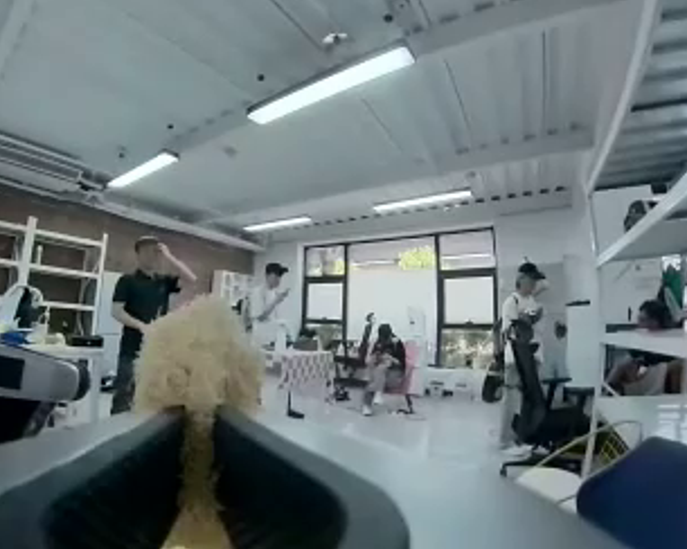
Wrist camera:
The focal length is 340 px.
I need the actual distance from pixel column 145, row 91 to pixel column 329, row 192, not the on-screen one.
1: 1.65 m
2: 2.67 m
2: 2.67 m
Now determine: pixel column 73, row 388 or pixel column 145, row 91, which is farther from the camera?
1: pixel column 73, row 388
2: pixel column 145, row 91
2: pixel column 145, row 91
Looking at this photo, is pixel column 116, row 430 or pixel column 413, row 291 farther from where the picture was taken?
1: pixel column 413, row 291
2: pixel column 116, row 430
1: pixel column 413, row 291
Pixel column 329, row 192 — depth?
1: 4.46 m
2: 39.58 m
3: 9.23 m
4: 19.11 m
1: 4.46 m
